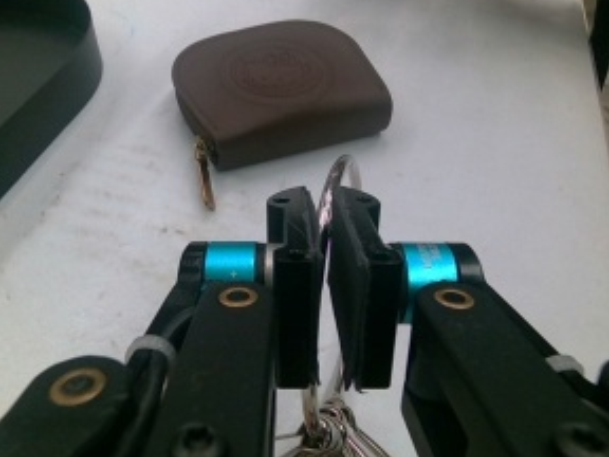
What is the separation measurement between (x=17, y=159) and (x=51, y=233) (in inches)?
1.72

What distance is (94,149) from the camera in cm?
23.1

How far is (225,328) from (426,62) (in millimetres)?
290

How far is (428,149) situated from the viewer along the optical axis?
25.7 centimetres

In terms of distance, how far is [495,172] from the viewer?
0.25 m

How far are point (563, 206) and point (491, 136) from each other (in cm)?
5.6

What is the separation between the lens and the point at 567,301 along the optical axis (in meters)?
0.20

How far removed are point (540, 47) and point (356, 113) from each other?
190 mm

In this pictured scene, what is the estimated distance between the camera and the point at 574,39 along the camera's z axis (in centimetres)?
34.9

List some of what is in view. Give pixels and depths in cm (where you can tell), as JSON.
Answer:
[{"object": "key ring", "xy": [330, 191]}, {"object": "brown pouch", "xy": [282, 87], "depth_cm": 23.2}]

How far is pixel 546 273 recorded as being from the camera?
8.39 inches

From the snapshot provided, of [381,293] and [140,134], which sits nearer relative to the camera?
[381,293]

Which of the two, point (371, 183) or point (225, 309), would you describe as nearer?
point (225, 309)

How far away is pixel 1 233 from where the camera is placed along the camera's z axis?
19.4 centimetres

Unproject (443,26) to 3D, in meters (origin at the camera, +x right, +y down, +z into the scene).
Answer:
(0.102, -0.150, 0.343)

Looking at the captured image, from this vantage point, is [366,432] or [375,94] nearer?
[366,432]

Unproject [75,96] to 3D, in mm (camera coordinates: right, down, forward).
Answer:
(-123, -71, 239)

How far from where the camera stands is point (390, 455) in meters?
0.16
